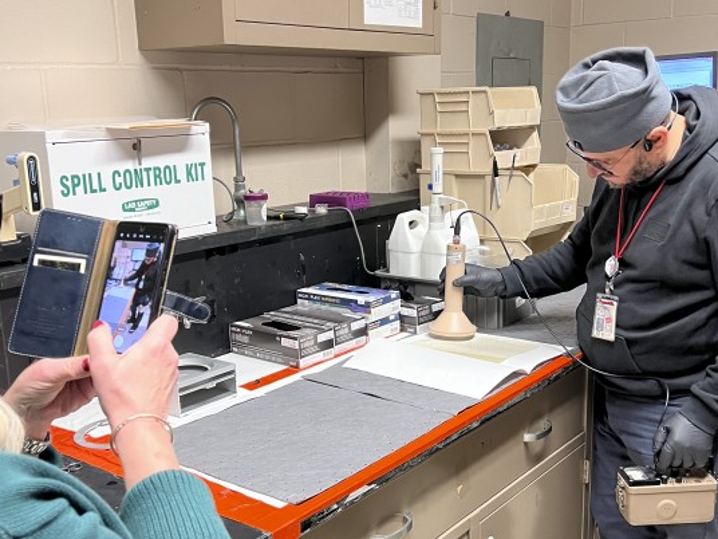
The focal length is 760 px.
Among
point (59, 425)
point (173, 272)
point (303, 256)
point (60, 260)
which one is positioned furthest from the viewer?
point (303, 256)

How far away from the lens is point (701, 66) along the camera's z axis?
2.69 metres

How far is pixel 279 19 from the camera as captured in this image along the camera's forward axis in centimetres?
180

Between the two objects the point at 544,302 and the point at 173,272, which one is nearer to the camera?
the point at 173,272

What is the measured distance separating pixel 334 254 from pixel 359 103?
2.04 ft

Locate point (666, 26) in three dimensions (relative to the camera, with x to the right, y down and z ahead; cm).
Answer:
(130, -103, 319)

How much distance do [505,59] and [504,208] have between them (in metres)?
0.93

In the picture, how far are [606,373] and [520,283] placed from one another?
349mm

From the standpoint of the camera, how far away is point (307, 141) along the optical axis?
2.36 meters

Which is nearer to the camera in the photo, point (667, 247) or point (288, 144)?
point (667, 247)

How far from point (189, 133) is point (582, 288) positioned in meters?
1.38

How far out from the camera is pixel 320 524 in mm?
1200

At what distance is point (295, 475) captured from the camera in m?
1.24

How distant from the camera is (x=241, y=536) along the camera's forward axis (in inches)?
41.3

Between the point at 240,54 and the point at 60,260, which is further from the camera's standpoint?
the point at 240,54

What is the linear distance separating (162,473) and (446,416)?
0.73m

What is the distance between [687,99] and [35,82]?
1468 mm

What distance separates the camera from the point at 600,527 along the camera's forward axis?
1897 mm

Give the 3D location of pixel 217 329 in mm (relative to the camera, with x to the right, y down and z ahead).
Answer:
(-350, 148, 1874)

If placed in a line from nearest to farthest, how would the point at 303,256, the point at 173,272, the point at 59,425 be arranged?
the point at 59,425, the point at 173,272, the point at 303,256

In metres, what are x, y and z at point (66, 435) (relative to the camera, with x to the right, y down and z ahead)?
(-0.55, 0.31, 1.41)

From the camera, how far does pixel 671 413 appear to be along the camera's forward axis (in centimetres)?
165

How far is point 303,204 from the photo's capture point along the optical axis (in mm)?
2326
